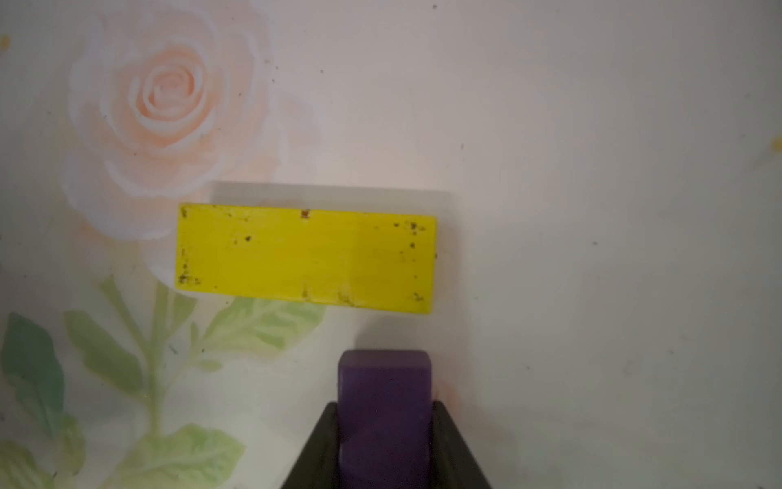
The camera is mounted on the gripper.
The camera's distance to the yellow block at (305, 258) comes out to 89 mm.
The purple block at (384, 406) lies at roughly 85 mm from the camera.
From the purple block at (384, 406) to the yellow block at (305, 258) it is 50 mm.
